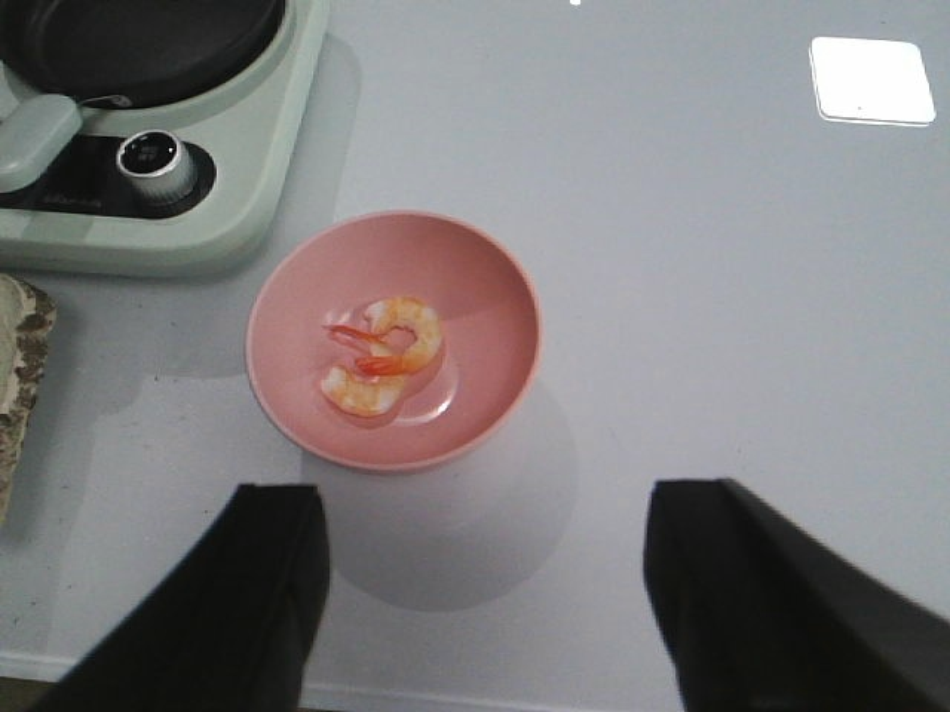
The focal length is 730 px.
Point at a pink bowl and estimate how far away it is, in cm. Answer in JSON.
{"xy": [434, 258], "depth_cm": 37.1}
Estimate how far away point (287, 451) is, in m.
0.364
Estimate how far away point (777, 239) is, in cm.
42.1
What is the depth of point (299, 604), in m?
0.092
